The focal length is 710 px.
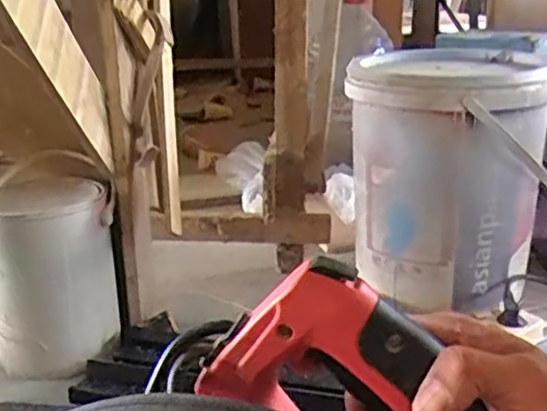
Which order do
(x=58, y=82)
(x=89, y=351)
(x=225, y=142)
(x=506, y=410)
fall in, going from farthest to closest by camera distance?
(x=225, y=142) → (x=89, y=351) → (x=58, y=82) → (x=506, y=410)

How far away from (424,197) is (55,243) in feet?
1.620

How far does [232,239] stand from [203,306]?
6.71 inches

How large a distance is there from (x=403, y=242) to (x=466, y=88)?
237 mm

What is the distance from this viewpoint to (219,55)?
2558 millimetres

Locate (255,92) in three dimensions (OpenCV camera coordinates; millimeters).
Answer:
(-66, -420, 2626)

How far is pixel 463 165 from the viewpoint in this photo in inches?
37.73

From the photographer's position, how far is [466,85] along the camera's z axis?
0.913 m

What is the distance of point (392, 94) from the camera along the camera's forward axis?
946mm

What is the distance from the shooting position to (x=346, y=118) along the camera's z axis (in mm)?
1621

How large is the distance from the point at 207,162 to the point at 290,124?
650 millimetres

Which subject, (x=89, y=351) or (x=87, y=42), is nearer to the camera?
(x=87, y=42)

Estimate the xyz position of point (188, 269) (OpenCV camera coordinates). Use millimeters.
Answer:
(-140, 105, 1165)

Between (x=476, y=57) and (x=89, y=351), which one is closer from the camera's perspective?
(x=89, y=351)

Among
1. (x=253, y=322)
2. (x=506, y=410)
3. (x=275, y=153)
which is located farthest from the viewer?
(x=275, y=153)

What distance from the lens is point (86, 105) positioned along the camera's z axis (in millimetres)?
836

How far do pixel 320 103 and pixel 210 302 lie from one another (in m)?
0.374

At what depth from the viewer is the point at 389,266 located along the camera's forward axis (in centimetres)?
105.0

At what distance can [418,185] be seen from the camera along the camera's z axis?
38.59 inches

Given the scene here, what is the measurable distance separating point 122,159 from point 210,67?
5.408 feet

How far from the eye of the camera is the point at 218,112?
243.4cm

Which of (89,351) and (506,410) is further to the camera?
(89,351)

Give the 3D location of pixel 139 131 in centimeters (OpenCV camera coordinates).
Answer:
(-18.0, -9.9, 94.7)
